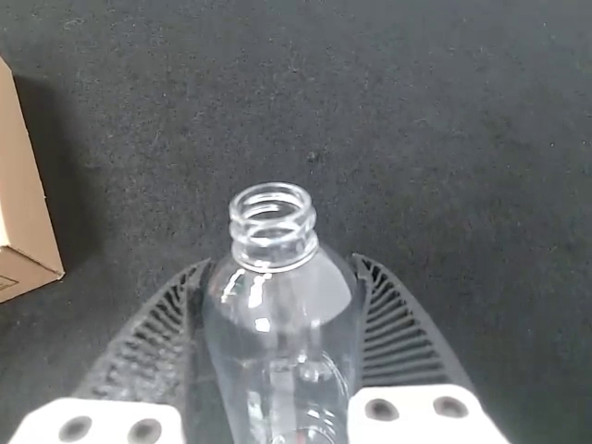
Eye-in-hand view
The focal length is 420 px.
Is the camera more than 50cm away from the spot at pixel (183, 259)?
no
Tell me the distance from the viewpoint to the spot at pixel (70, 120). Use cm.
27.1
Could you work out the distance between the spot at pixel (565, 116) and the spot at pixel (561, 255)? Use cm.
9.3
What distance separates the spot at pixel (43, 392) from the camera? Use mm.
211
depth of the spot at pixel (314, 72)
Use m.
0.280
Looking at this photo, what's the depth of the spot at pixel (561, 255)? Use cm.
23.0
